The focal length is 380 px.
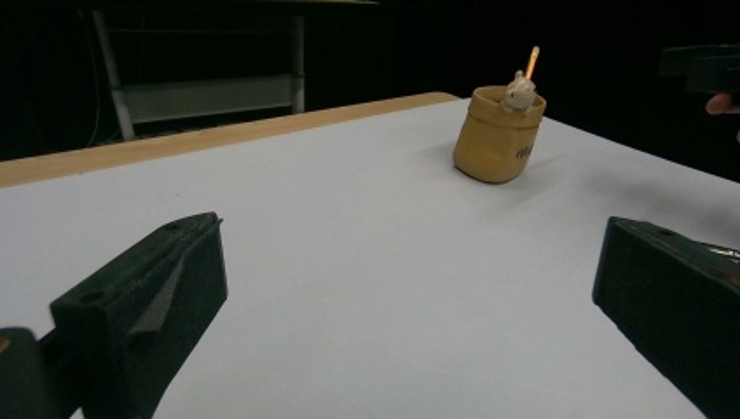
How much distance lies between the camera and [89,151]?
0.395 metres

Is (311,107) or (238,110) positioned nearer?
(238,110)

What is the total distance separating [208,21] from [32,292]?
5.142 ft

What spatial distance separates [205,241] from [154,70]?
168.0 cm

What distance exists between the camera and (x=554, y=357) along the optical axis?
214 mm

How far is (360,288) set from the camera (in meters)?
0.245

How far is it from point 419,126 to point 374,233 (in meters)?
0.258

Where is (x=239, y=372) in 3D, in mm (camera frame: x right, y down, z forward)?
(-65, 80, 187)

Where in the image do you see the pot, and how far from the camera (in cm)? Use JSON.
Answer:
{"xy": [498, 138], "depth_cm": 35.9}

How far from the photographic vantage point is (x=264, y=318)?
8.51 inches

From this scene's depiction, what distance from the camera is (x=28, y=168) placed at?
1.156 feet

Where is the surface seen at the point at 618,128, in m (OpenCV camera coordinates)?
(0.519, -0.172, 0.788)

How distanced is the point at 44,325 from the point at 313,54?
1.951m

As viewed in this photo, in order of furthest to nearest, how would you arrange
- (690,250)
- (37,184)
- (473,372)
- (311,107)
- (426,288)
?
(311,107) → (37,184) → (426,288) → (473,372) → (690,250)

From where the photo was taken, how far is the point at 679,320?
67 millimetres

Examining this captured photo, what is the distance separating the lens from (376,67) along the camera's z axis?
226.2 cm

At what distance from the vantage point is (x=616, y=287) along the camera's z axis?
3.20 inches

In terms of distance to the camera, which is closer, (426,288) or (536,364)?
(536,364)
